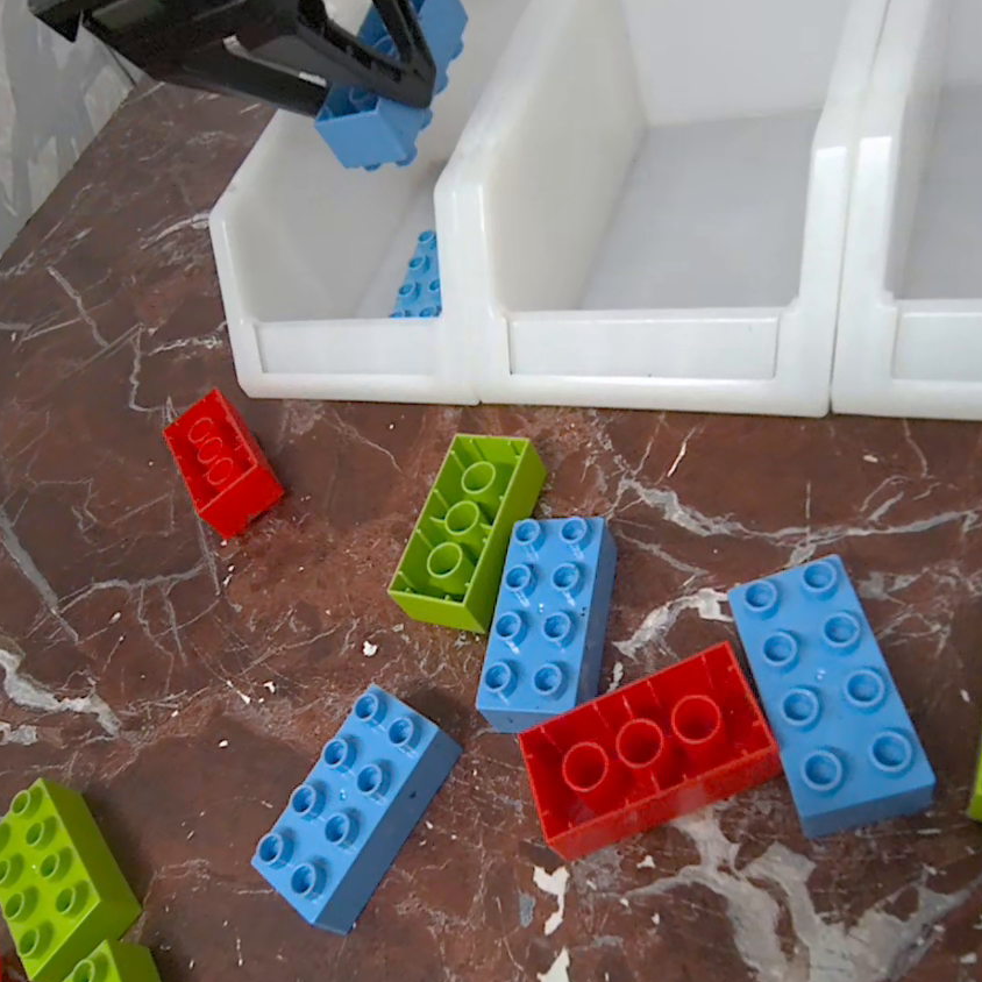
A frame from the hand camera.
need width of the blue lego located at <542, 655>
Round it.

Roughly 3 centimeters.

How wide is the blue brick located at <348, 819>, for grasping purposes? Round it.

Roughly 4 centimeters.

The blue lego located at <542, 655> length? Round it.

Roughly 6 centimeters.

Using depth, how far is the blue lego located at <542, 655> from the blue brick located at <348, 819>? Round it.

Roughly 7 centimeters.

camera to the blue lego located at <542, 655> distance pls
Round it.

Roughly 24 centimeters.

